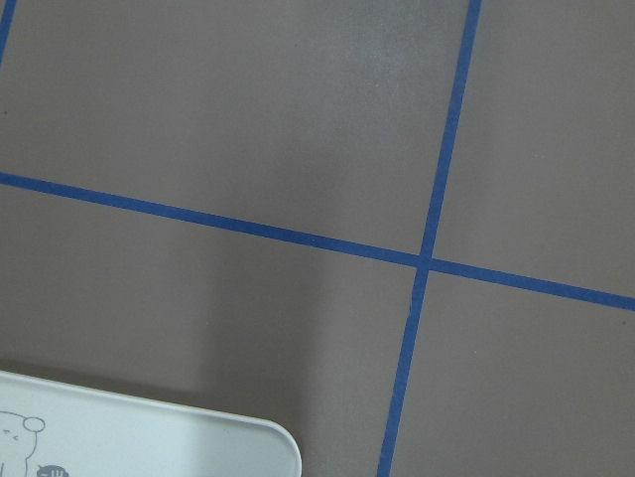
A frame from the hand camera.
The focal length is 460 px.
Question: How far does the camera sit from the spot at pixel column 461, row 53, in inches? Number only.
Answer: 15.1

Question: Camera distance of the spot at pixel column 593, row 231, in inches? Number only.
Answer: 14.6

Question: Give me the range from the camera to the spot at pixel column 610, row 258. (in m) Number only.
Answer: 0.369

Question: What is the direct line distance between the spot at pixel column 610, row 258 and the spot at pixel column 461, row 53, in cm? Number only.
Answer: 20.8

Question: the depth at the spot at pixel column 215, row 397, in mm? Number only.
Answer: 379

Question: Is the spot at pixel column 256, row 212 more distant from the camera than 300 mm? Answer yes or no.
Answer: Yes

